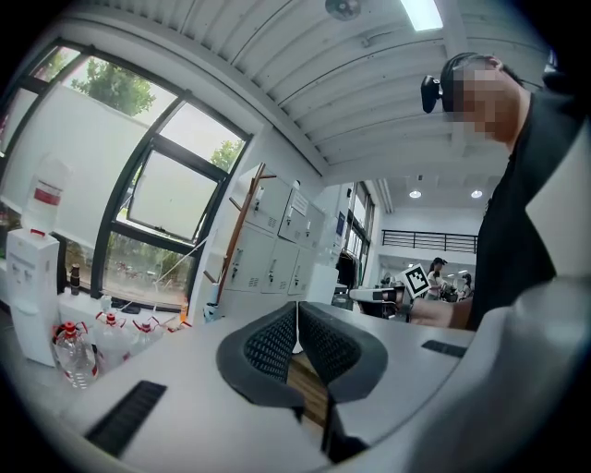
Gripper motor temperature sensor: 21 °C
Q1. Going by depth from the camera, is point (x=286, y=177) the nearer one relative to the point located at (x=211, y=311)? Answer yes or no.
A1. No.

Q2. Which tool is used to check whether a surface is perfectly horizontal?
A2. A spirit level.

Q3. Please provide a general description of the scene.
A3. The photo shows a bright indoor workspace with a white ceiling, large dark-framed windows and a row of pale lockers, seen through a wide-angle lens. A person in dark clothing, wearing a device on the head, stands at the right, and other people are visible in the background. Dark gripper jaws occupy the lower centre of the view.

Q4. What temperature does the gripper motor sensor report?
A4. 21 °C

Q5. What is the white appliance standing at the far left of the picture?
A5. It is a water dispenser with a large bottle on top.

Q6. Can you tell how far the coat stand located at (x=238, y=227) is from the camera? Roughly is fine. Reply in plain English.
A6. The camera is 27 in from the coat stand located at (x=238, y=227).

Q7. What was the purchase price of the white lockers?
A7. The photo cannot show that.

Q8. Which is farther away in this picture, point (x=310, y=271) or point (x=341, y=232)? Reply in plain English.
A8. Point (x=341, y=232) is the farther one.

